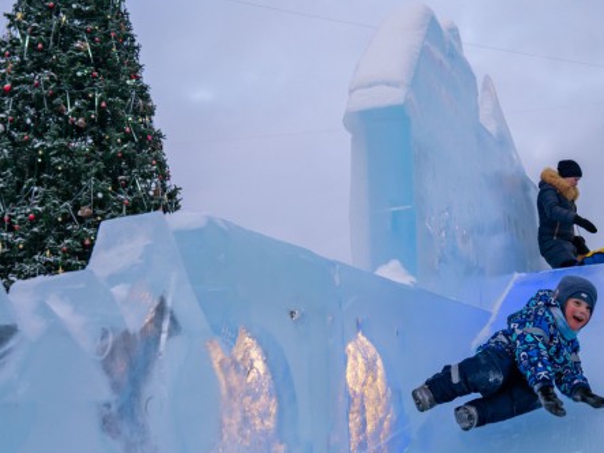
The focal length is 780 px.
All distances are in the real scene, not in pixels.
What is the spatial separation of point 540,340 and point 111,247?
6.44ft

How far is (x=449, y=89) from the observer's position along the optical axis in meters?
5.27

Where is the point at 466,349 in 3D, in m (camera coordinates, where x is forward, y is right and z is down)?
(4.46, 0.95, 0.71)

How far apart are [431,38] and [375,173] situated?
4.52 ft

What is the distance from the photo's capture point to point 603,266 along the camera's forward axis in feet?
18.4

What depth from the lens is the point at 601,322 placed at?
4371 millimetres

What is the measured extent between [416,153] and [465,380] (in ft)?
4.85

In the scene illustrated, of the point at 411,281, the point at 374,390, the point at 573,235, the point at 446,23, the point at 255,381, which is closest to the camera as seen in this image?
the point at 255,381

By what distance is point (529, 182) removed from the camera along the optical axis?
342 inches

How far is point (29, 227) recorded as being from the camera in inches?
308

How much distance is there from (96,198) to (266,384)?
6080mm

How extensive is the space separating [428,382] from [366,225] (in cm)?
112

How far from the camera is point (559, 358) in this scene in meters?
3.34

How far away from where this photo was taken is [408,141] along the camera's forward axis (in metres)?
4.17

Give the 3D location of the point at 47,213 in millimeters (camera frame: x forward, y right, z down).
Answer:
(7755, -2406, -134)

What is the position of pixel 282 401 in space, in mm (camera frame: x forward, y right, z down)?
(2448, -54, 535)

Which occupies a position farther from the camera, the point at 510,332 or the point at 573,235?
the point at 573,235

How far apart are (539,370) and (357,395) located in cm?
78

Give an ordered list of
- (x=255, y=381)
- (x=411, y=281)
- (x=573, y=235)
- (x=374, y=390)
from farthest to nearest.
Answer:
(x=573, y=235) > (x=411, y=281) > (x=374, y=390) > (x=255, y=381)

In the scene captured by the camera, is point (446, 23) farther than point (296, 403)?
Yes

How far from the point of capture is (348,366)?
2.96 meters

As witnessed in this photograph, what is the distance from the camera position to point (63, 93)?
27.3ft

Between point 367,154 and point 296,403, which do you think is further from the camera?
point 367,154
